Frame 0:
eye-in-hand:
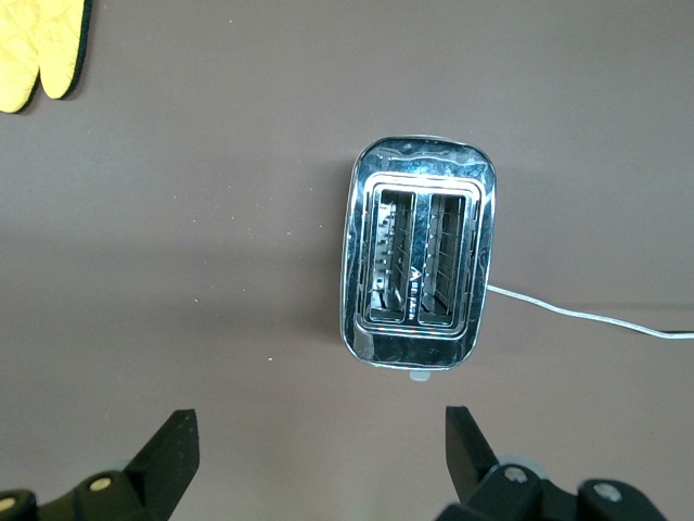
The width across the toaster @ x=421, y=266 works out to 6.1 inches.
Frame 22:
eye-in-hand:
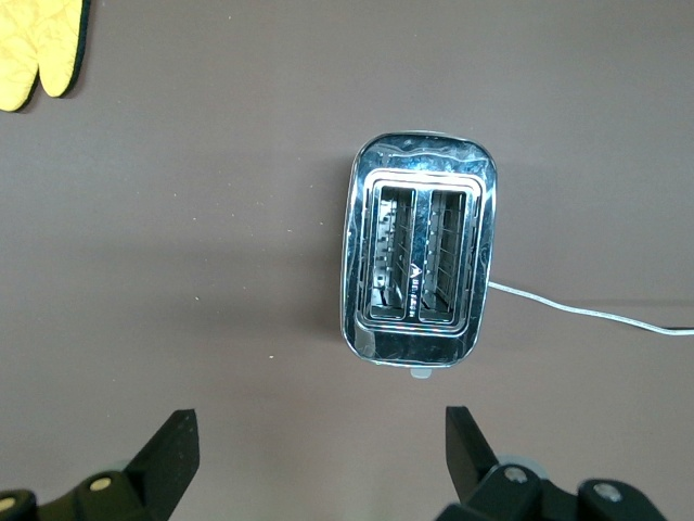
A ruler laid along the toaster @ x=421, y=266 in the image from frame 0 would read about 9.7 inches.
